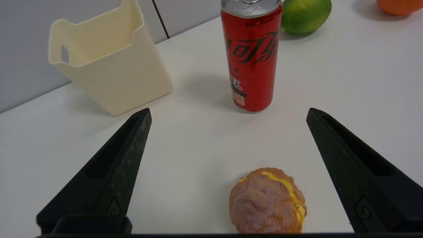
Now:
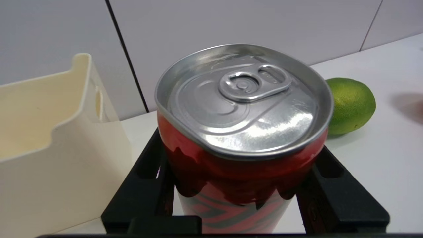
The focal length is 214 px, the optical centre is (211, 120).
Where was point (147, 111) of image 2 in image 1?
[168, 37]
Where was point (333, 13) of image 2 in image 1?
out of view
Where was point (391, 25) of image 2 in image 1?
out of view
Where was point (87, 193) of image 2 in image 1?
[148, 80]
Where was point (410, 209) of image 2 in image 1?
[342, 71]
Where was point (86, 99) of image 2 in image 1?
[142, 18]
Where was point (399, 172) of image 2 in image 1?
[343, 52]
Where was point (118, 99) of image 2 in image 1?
[147, 29]
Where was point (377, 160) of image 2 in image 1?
[330, 47]
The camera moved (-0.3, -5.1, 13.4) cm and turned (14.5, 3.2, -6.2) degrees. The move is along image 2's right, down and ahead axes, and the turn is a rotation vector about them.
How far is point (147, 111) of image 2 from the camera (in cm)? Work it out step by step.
Match in image 1: (168, 37)
Lens distortion: small
Corrected for the turn = (168, 37) rotated by (-14.5, -3.2, 6.2) degrees = (165, 90)
Shift in y = 90 - 111 = -21 px
Pixels from centre = 90 - 120 = -30 px
Depth = (focal length × move down - pixels from centre × move ahead) / shift = (214 × (-5.1) - (-30) × 13.4) / (-21) = (-1091.4 - (-402)) / (-21) = -689.4 / (-21) = 32.8 cm
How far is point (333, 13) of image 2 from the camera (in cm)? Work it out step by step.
Match in image 1: out of view, so can't triangulate
Depth by eye ≈ 32.8 cm
